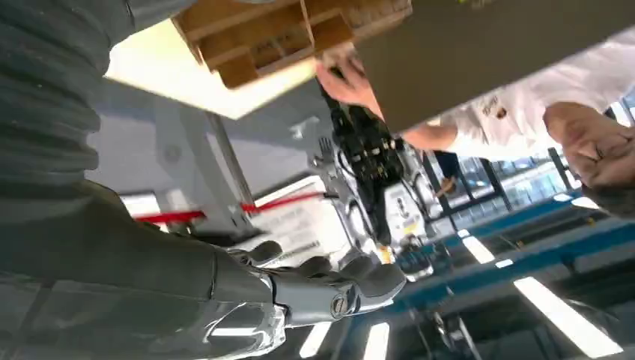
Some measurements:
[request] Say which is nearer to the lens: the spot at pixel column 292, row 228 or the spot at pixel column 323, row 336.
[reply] the spot at pixel column 323, row 336
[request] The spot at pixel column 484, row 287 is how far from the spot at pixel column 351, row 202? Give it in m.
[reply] roughly 3.18 metres
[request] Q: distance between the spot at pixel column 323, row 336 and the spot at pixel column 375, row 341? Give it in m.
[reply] roughly 1.08 metres
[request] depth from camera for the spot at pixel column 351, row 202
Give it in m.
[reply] roughly 2.17 metres
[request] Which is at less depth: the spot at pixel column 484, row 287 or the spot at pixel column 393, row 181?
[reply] the spot at pixel column 393, row 181
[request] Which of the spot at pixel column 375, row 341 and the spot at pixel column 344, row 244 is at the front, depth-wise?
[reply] the spot at pixel column 375, row 341
